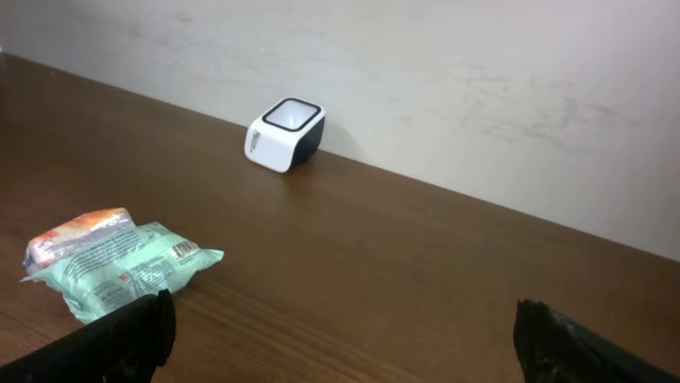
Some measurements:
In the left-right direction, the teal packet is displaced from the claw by one hundred fifty-eight millimetres left.
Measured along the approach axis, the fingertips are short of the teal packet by one hundred fifty-five millimetres.
